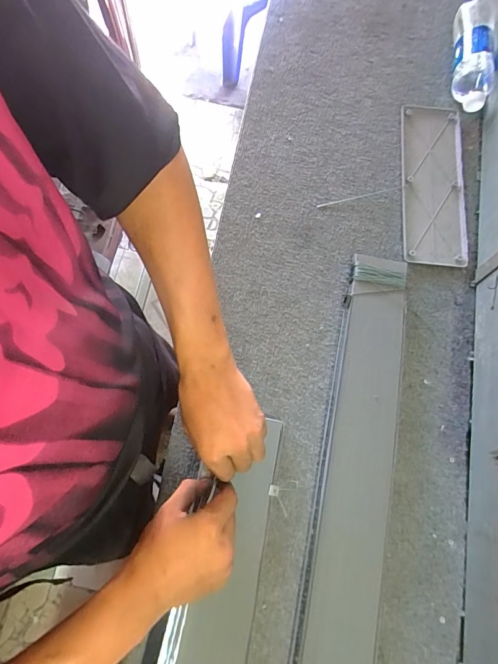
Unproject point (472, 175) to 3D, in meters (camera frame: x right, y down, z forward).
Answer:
(0.363, -0.255, 0.639)

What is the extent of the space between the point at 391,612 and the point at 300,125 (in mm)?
717

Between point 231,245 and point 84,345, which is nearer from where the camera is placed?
point 84,345

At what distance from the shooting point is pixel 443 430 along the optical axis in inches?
21.55

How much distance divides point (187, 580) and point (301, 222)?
49.6cm

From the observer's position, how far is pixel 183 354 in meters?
0.399

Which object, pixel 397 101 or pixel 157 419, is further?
pixel 397 101

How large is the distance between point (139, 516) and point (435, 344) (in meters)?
0.508

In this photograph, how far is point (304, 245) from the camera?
599 mm

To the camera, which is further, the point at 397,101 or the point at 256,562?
the point at 397,101

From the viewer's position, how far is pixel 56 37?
0.240 meters

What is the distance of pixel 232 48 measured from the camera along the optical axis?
173.5 cm

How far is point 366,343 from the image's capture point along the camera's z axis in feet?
1.809

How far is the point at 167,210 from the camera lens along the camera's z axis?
349 mm

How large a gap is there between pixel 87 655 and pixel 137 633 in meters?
0.045

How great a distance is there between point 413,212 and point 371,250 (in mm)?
92

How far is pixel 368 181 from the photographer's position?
628mm

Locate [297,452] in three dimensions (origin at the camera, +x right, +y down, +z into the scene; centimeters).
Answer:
(6.6, 16.3, 52.7)

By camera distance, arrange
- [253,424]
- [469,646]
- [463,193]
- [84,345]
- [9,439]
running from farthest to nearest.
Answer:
[463,193], [469,646], [253,424], [84,345], [9,439]

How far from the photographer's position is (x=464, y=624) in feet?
1.612

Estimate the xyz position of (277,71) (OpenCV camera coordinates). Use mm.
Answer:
(49, -451, 665)

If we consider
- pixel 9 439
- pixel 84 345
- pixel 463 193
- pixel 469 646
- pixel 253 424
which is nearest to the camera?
pixel 9 439

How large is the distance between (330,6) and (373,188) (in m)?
0.371
